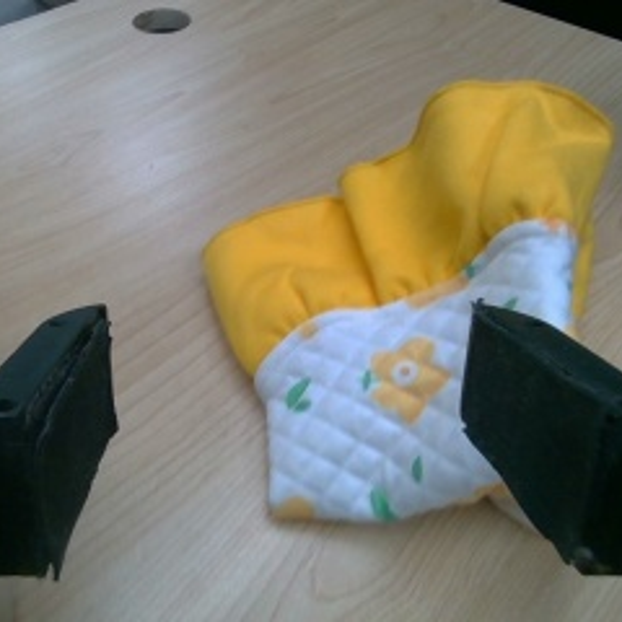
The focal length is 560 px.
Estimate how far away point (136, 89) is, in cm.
40.1
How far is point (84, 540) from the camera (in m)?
0.202
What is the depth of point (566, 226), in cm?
18.1
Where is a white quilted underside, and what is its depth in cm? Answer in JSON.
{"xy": [377, 467], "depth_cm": 19.3}
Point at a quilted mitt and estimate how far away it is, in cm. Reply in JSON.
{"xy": [351, 273], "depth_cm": 24.2}
